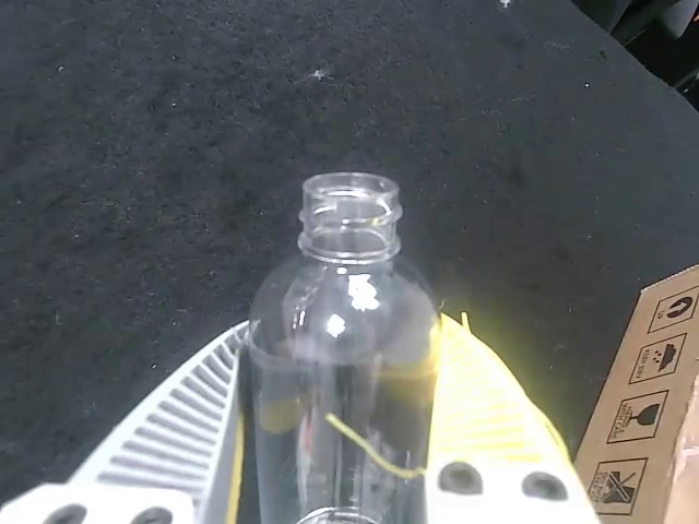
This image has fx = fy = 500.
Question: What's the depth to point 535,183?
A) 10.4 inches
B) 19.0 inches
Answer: A

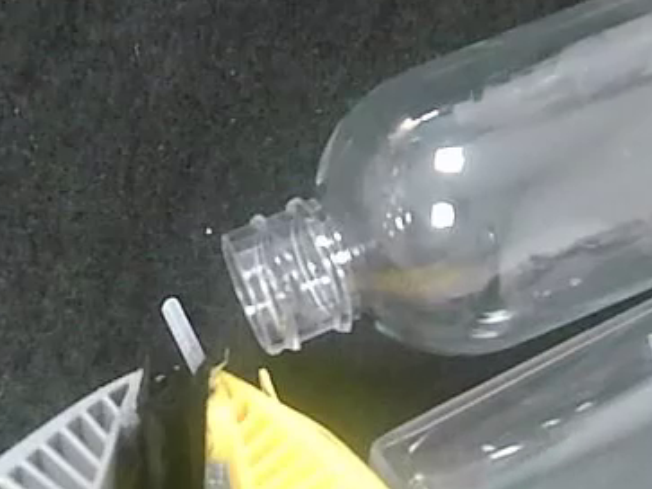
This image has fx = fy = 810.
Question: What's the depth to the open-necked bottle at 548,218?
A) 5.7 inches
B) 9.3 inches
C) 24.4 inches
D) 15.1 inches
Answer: A

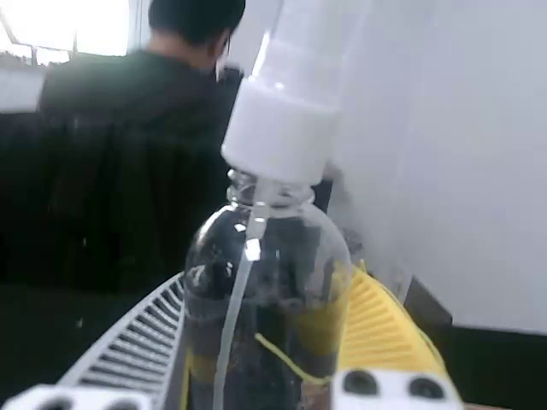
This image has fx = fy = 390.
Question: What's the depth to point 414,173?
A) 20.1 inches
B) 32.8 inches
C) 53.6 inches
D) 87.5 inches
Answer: C

